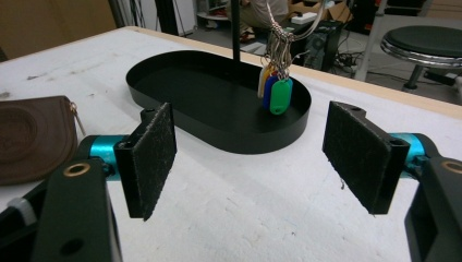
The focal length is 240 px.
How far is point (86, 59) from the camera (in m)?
0.51
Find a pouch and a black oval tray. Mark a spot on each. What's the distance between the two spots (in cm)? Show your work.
Pouch: at (33, 135), depth ≈ 24.0 cm
Black oval tray: at (180, 76), depth ≈ 41.8 cm
Difference across the image ≈ 15.1 cm
Depth difference = 41.8 - 24.0 = 17.8 cm
Distance = √(difference across the image² + depth difference²) = √(15.1² + 17.8²) = 23.3 cm
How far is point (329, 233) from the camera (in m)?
0.19
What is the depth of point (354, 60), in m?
1.90
